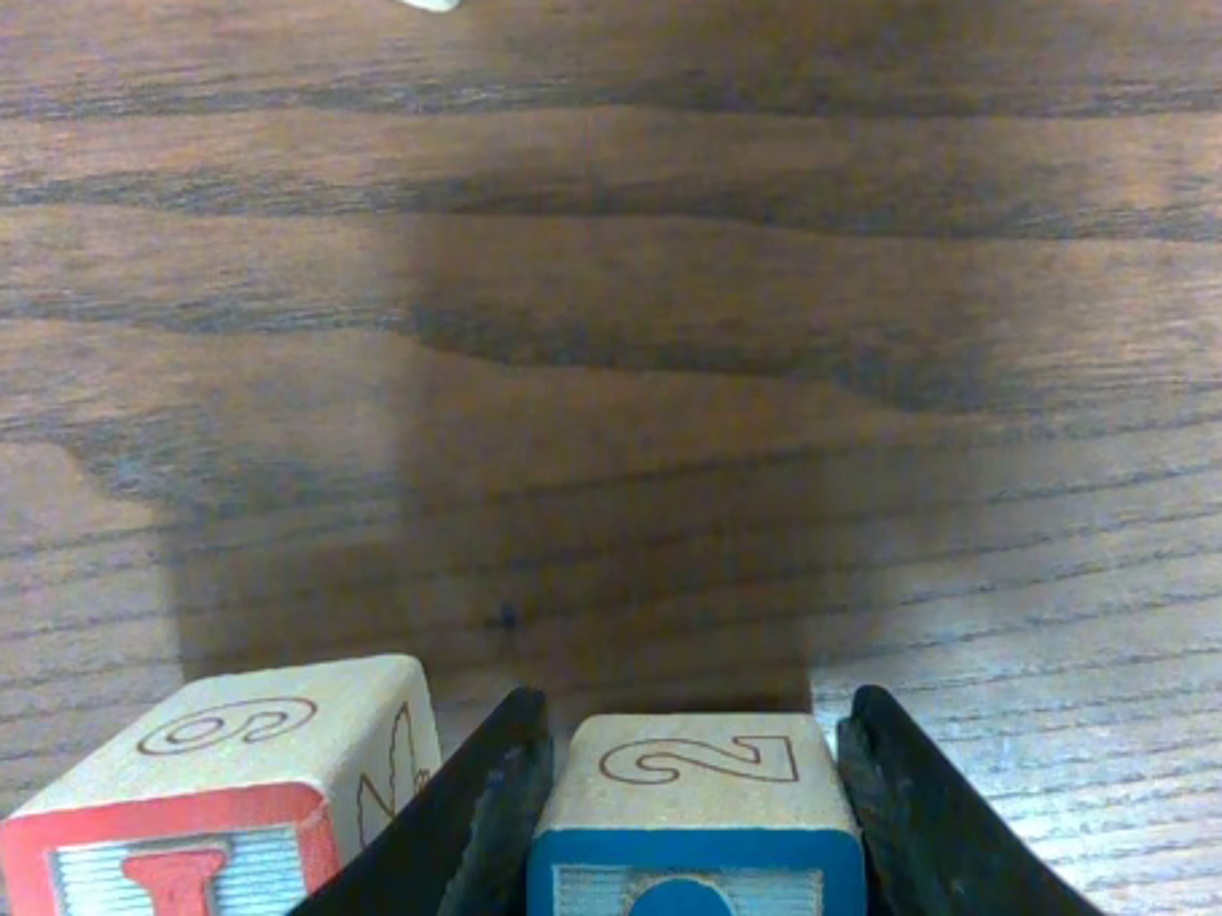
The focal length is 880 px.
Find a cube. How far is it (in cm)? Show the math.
Position in the image: (696, 823)
Edge pixels: (543, 815), (852, 815)
Apparent span = 852 - 543 = 309 px
Actual span ≈ 2.8 cm
Depth = focal length · actual span / apparent span = 880 · 2.8 / 309 = 8.0 cm
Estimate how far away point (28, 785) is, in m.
0.11
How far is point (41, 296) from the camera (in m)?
0.10
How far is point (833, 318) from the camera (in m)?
0.10
